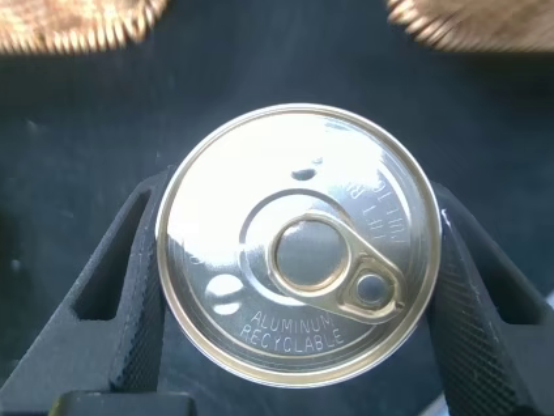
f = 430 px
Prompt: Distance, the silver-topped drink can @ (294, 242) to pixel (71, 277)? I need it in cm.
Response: approximately 9.1 cm

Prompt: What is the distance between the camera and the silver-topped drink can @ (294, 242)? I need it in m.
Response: approximately 0.103 m

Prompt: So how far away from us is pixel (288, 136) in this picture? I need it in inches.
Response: approximately 4.2 in

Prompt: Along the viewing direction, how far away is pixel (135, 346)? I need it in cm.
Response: approximately 8.2 cm

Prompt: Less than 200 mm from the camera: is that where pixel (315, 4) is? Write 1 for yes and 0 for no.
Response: 1

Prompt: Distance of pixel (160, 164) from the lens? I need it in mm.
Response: approximately 145 mm

